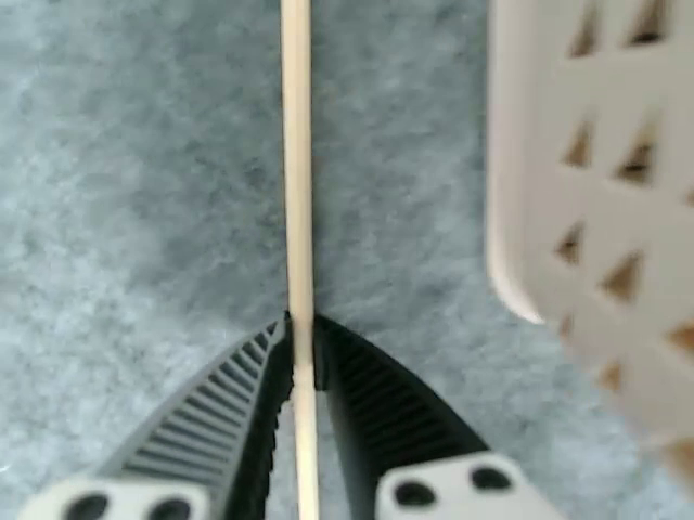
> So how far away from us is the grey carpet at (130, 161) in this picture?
About 110 mm
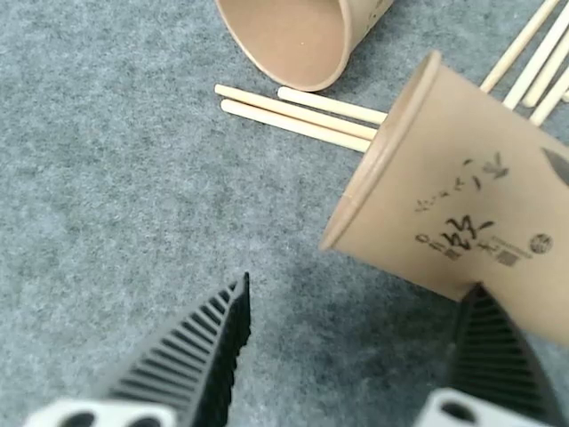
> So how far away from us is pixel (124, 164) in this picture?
About 174 mm
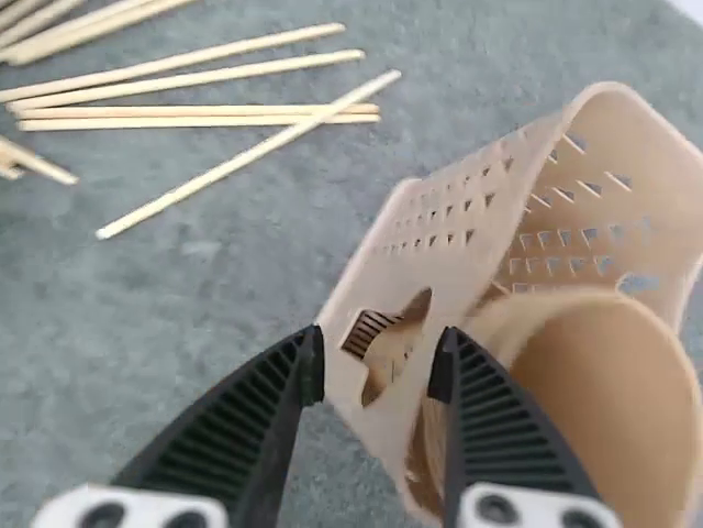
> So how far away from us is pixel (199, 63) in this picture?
About 287 mm
